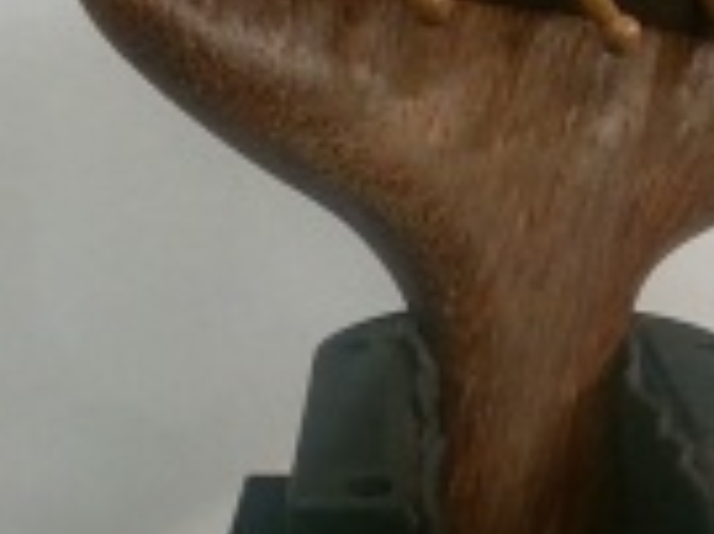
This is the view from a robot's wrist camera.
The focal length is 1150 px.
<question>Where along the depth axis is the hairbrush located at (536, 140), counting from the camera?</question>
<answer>82 millimetres</answer>
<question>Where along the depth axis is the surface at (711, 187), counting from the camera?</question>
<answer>85 millimetres</answer>
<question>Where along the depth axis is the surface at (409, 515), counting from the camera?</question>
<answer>68 millimetres</answer>
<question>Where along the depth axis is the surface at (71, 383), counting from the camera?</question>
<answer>234 millimetres</answer>
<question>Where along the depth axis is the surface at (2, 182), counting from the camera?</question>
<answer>261 millimetres</answer>
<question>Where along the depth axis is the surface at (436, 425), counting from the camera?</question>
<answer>81 millimetres</answer>
